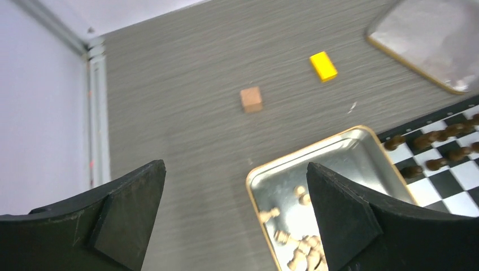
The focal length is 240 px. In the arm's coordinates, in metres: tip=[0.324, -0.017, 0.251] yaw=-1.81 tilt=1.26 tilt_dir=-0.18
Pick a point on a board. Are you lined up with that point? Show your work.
Board: at (443, 188)
Spot straight below the gripper: (264, 206)
Error right in the image ≈ 0.236 m
Error up in the image ≈ 0.016 m
Image right, in the arm's axes = (cos(yaw), sin(yaw)) = (cos(-1.81), sin(-1.81)) = (-0.237, -0.972)
Image up, in the arm's axes = (-sin(yaw), cos(yaw)) = (0.972, -0.237)
Move = error right * image right + error up * image up = 0.236 * (-0.237, -0.972) + 0.016 * (0.972, -0.237) = (-0.040, -0.233) m
Target = tip + move = (0.324, -0.017) + (-0.040, -0.233) = (0.284, -0.250) m
Length of the move = sqrt((-0.040)^2 + (-0.233)^2) = 0.236 m
Lined up (within 0.02 m)? 0.236 >= 0.02, so no
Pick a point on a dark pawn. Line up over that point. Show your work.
Dark pawn: at (398, 139)
Spot straight below the gripper: (264, 206)
Error right in the image ≈ 0.188 m
Error up in the image ≈ 0.081 m
Image right, in the arm's axes = (cos(yaw), sin(yaw)) = (cos(-1.81), sin(-1.81)) = (-0.237, -0.972)
Image up, in the arm's axes = (-sin(yaw), cos(yaw)) = (0.972, -0.237)
Move = error right * image right + error up * image up = 0.188 * (-0.237, -0.972) + 0.081 * (0.972, -0.237) = (0.034, -0.202) m
Target = tip + move = (0.324, -0.017) + (0.034, -0.202) = (0.358, -0.219) m
Length of the move = sqrt(0.034^2 + (-0.202)^2) = 0.205 m
Lined up before moving (within 0.02 m)? 0.205 >= 0.02, so no
